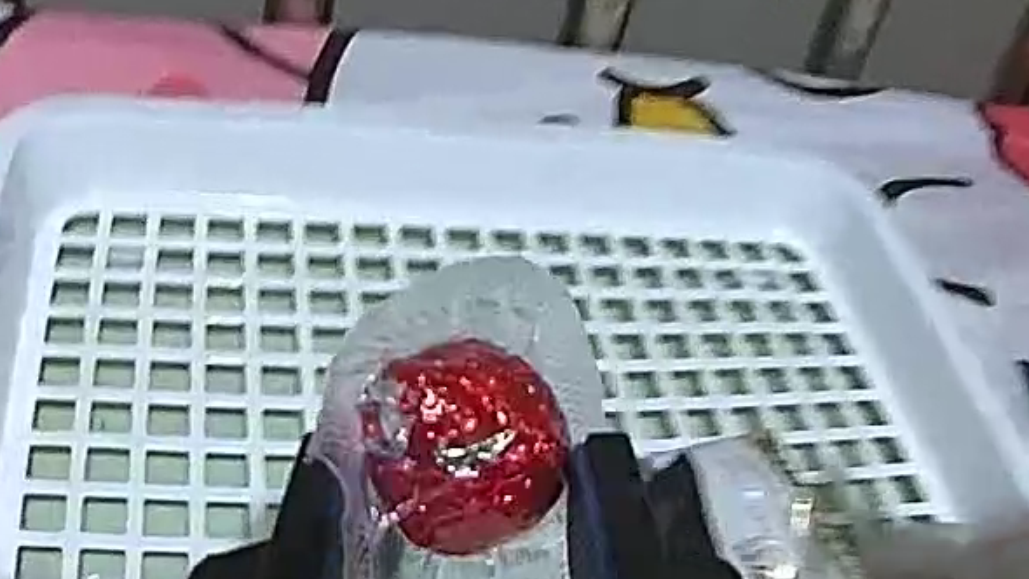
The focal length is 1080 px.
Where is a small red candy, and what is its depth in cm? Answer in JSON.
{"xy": [461, 424], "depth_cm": 11.6}
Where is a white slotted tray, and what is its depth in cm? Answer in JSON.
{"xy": [150, 283], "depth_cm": 31.6}
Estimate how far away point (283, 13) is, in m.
0.459
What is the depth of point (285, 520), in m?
0.103
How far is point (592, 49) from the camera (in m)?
0.502
